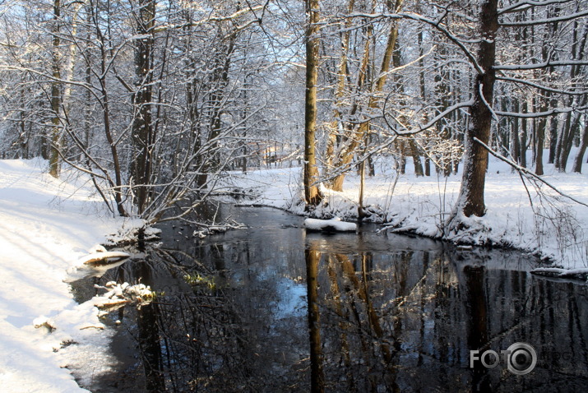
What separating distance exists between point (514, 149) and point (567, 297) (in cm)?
2236

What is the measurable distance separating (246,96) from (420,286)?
14.4 meters

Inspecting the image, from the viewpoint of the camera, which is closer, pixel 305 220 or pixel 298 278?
pixel 298 278

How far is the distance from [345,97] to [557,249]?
8943 mm

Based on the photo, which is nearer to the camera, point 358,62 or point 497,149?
point 358,62

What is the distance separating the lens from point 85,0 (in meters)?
10.4

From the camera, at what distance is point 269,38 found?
4.94 metres

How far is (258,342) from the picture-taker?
5.35 m

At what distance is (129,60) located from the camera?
49.3 feet

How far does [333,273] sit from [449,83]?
12.2m

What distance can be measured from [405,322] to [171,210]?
12.6 meters

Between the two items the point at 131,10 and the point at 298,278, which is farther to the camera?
the point at 131,10

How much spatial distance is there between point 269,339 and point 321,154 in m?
12.5

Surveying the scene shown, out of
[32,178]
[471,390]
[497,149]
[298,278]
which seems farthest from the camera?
[497,149]

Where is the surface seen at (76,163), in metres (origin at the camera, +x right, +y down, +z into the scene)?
(-6.36, -0.97, 11.86)

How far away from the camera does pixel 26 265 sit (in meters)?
7.17

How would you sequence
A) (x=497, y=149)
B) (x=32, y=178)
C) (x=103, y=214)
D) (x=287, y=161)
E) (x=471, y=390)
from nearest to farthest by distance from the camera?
(x=471, y=390) → (x=103, y=214) → (x=32, y=178) → (x=287, y=161) → (x=497, y=149)

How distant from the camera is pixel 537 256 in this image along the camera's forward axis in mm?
9336

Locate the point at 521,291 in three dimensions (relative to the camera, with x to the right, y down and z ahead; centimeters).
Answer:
(401, 167, 715)

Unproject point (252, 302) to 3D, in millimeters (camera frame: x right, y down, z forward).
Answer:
(-702, 1769, 6805)

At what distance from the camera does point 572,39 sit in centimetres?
1938

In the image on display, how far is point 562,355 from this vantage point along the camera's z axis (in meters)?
4.94

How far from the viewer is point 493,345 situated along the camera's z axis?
5.21 metres
